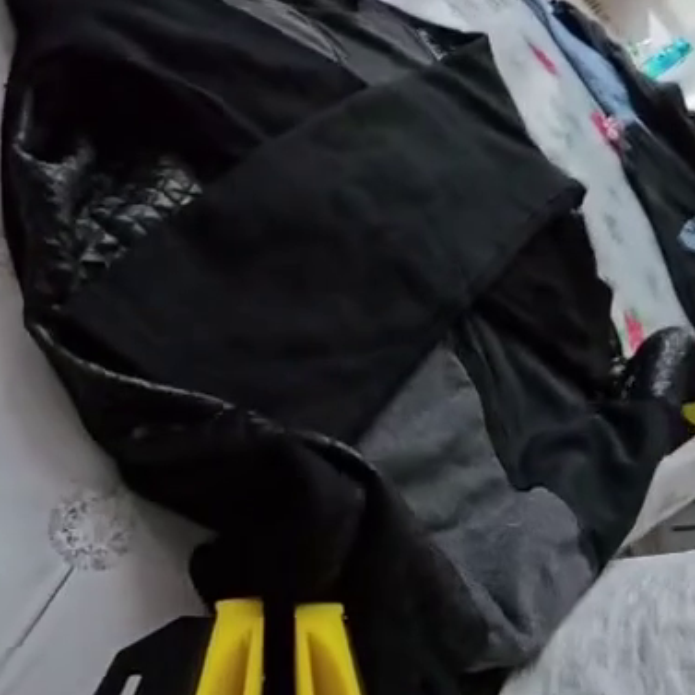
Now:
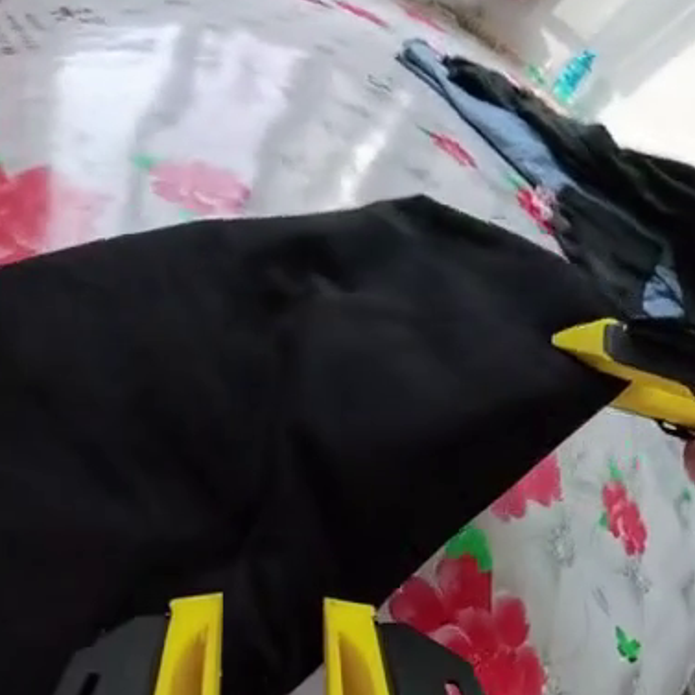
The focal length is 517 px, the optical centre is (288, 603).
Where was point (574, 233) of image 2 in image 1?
[633, 156]
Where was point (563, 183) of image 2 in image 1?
[633, 120]
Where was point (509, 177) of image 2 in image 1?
[587, 100]
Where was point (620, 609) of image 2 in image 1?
hidden
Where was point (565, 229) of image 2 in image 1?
[626, 151]
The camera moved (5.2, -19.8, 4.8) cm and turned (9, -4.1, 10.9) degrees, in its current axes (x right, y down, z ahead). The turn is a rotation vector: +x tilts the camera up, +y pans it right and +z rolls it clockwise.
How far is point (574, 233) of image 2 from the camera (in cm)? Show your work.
Match in image 1: (633, 156)
Lens distortion: too large to triangulate
Estimated depth ≈ 56.5 cm
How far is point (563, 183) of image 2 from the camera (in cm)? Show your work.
Match in image 1: (633, 120)
Lens distortion: too large to triangulate
Estimated depth ≈ 58.4 cm
